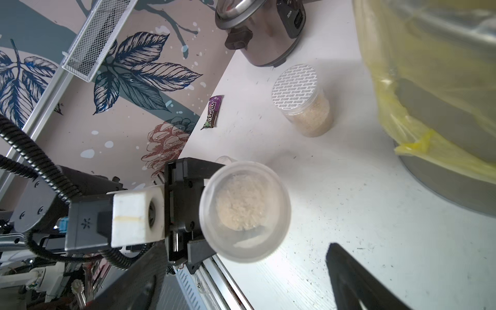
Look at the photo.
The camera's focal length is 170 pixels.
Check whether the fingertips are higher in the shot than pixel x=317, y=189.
no
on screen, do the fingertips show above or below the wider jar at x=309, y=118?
below
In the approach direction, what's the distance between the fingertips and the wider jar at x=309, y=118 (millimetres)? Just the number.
250
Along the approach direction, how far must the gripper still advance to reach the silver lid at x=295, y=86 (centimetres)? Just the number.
25.3
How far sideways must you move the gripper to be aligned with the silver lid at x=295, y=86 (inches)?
3.2 to the right
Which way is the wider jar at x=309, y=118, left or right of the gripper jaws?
right
